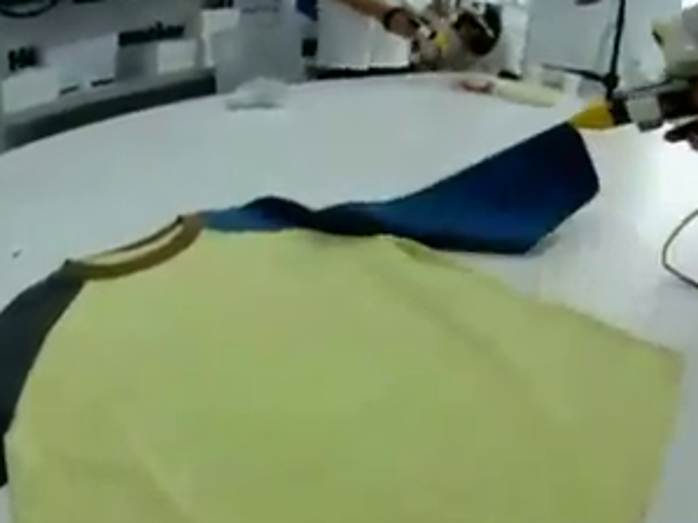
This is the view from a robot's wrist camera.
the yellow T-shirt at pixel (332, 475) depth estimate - 21.1cm.
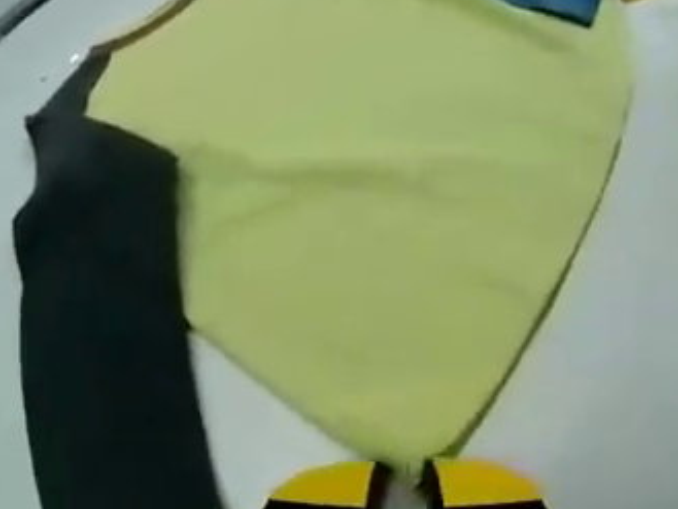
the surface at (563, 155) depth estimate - 17.3cm.
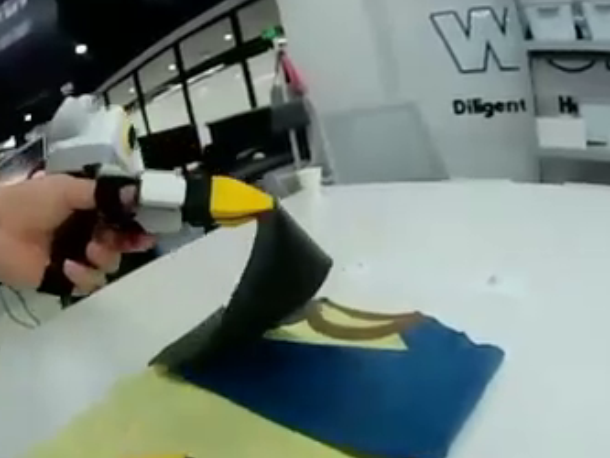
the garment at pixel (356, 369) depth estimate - 34.1cm.
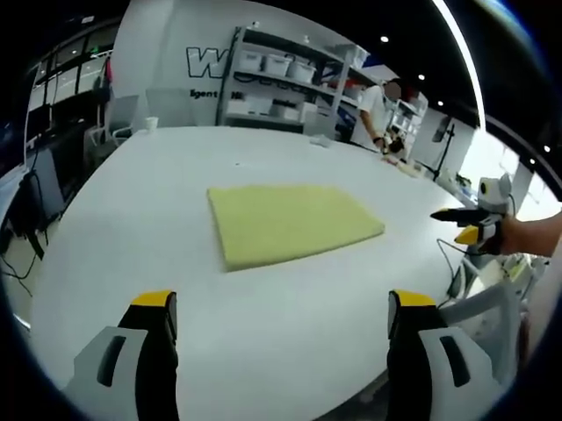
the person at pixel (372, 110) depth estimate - 139.8cm.
